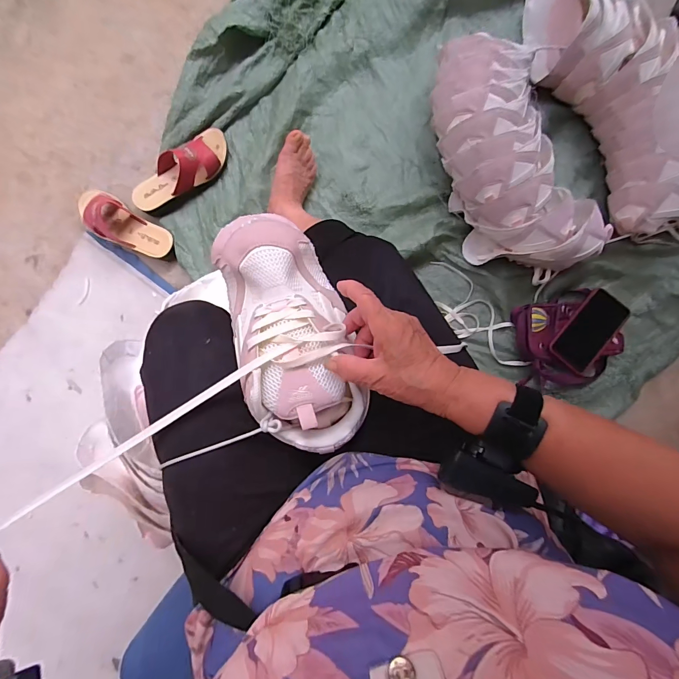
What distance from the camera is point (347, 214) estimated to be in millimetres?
765

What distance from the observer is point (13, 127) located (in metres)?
0.81

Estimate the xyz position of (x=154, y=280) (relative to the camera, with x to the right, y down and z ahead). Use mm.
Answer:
(-392, -125, 783)

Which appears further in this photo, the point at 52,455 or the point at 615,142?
the point at 52,455

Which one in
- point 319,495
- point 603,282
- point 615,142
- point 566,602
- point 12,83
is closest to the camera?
point 566,602

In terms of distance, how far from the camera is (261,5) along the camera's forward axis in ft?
2.48

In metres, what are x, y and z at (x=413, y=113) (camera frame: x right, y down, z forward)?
(0.154, -0.467, 0.765)

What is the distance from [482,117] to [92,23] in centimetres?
87.9

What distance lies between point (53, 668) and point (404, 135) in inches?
50.86

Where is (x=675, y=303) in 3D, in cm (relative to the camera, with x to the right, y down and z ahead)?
(67.1, -7.2, 74.0)

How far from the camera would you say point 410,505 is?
0.29 metres

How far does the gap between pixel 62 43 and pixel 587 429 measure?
4.013 ft

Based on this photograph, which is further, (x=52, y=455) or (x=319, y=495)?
(x=52, y=455)

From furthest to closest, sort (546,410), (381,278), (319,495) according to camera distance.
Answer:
(381,278) → (319,495) → (546,410)

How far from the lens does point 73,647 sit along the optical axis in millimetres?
750

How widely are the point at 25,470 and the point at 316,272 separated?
0.79 metres

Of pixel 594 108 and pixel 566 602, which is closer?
pixel 566 602

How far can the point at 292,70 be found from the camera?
78.2cm

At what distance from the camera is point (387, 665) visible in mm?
174

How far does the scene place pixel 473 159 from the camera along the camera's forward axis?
629mm

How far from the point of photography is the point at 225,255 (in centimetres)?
38.1

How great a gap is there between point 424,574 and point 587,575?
86 millimetres

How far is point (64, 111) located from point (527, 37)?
1003mm
